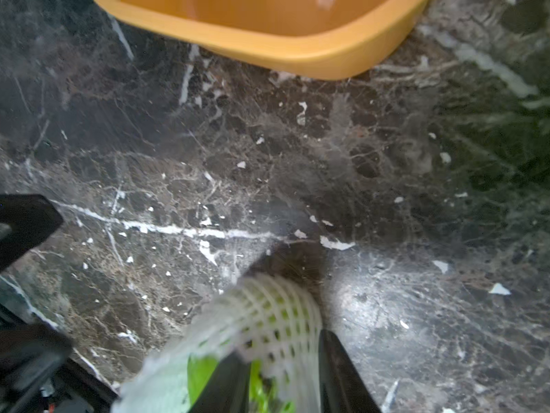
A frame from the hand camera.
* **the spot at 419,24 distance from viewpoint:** 11 cm
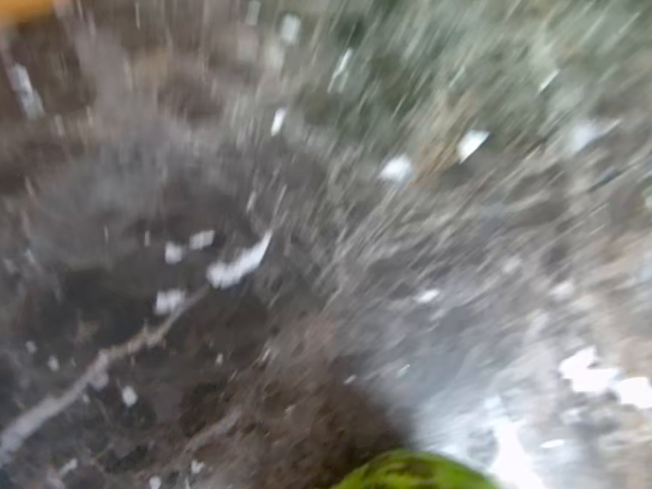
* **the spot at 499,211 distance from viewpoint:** 17 cm
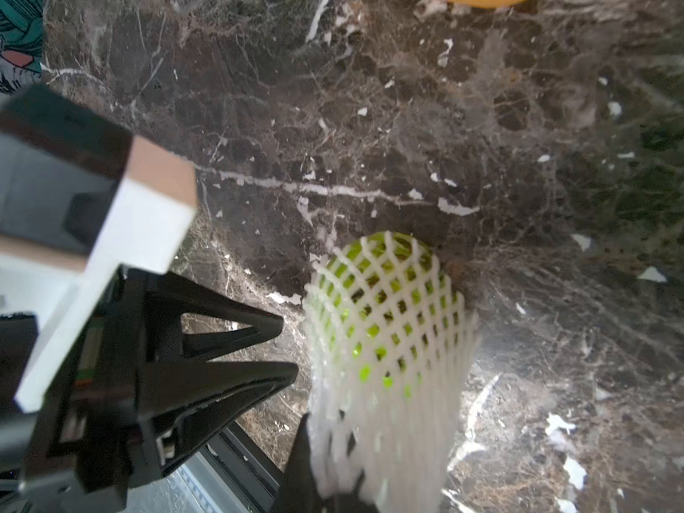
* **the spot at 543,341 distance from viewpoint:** 16 cm
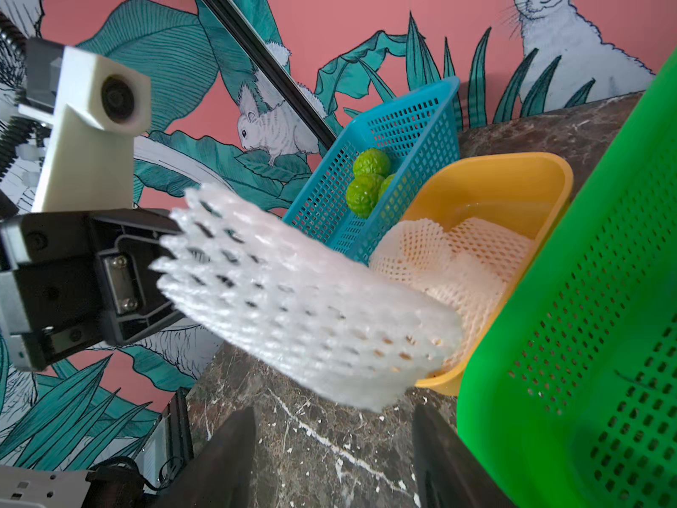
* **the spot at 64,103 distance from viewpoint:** 13 cm
